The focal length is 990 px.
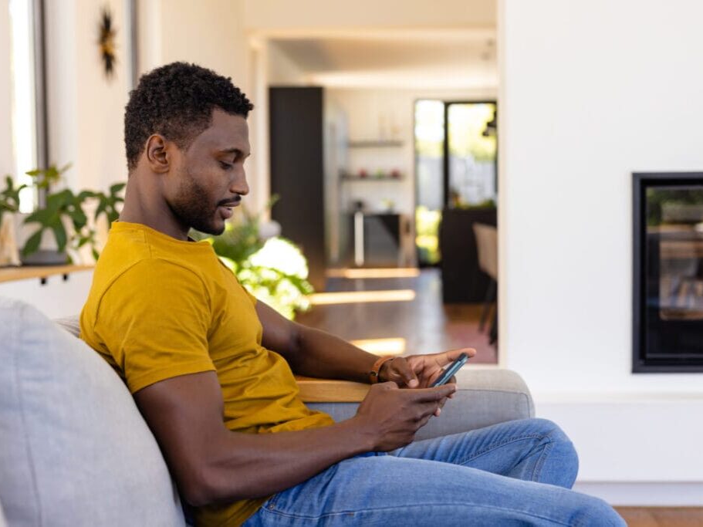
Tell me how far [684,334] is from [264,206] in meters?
7.12

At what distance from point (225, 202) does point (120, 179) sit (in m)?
4.50

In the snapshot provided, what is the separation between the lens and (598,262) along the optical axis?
3.15 metres

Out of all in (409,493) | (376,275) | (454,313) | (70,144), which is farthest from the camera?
(376,275)

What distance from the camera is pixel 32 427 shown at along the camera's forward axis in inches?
46.7

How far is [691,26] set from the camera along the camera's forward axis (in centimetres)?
311

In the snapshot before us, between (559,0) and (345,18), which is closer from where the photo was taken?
(559,0)

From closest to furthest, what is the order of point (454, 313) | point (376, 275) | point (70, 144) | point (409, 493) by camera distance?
1. point (409, 493)
2. point (70, 144)
3. point (454, 313)
4. point (376, 275)

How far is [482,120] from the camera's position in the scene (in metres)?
14.0

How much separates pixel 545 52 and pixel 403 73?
1059 centimetres

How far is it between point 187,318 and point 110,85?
4.51m

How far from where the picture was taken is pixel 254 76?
33.5 ft

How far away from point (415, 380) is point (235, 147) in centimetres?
57

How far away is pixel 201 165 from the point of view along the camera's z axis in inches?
59.2

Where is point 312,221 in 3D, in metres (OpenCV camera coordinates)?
(-0.40, -0.43, 10.38)

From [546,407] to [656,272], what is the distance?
579 millimetres

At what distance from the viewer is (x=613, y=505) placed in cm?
308

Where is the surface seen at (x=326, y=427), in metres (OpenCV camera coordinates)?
(-0.04, 0.24, 1.46)

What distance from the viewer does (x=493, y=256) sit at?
673cm

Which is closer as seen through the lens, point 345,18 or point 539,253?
point 539,253

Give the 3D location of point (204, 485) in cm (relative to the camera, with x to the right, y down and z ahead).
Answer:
(-20, 30, 135)

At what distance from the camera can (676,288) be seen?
3226mm
